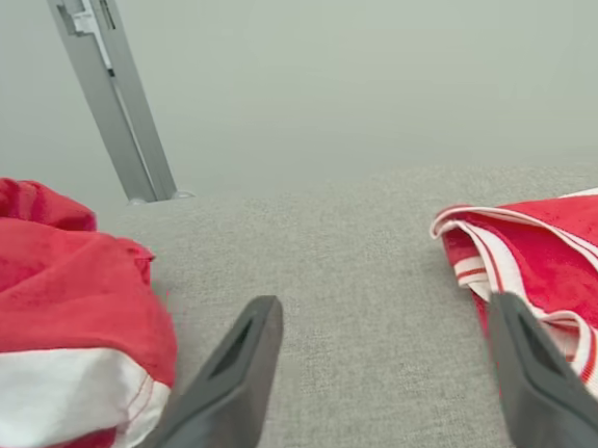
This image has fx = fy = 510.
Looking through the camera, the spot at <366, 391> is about 22.2 centimeters away.
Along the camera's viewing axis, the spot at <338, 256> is 32.1 centimeters out.
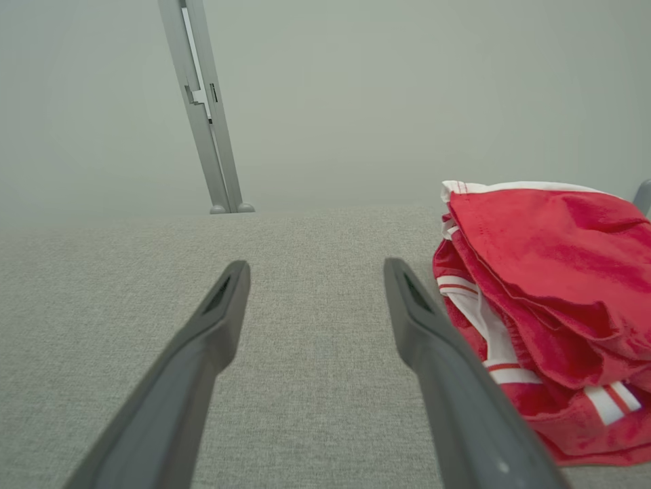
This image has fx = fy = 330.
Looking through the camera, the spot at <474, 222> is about 23.1 centimeters away.
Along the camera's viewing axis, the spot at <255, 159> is 73.0 centimeters out.
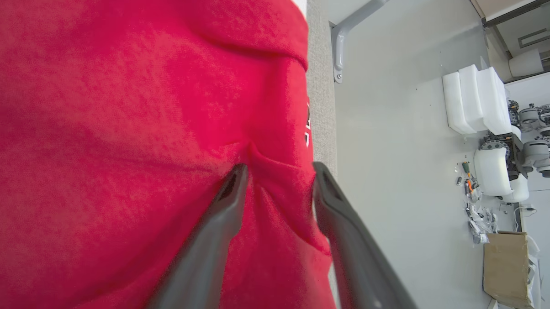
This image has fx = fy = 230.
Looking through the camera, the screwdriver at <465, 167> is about 160.2 centimeters away.
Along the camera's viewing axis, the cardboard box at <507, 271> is 155.6 centimeters out.
